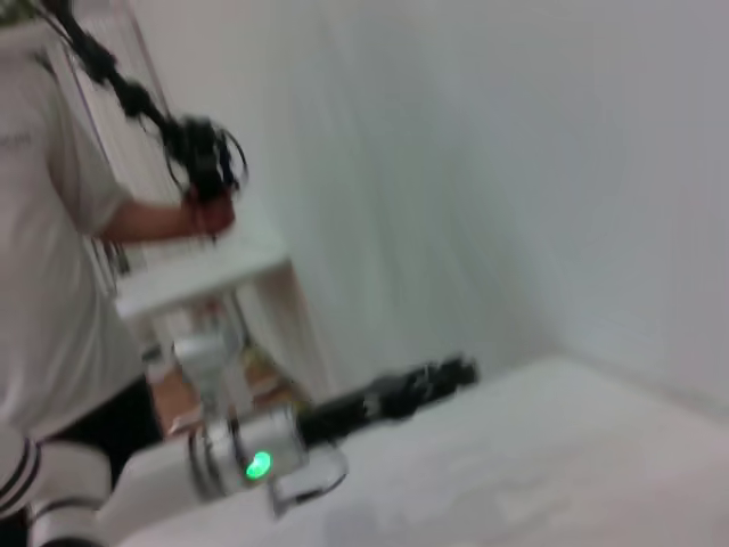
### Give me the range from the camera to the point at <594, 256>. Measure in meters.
Approximately 0.77 meters

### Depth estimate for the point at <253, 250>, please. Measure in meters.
Approximately 2.35 meters

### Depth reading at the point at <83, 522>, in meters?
Approximately 0.52 meters

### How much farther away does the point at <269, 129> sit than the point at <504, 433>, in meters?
Approximately 1.00 meters

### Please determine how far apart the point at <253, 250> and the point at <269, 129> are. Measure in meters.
Approximately 0.67 meters

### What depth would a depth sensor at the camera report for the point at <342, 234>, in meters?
Approximately 1.50 meters

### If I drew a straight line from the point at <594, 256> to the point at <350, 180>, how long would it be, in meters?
Approximately 0.67 meters

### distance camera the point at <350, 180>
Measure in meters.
Approximately 1.36 meters

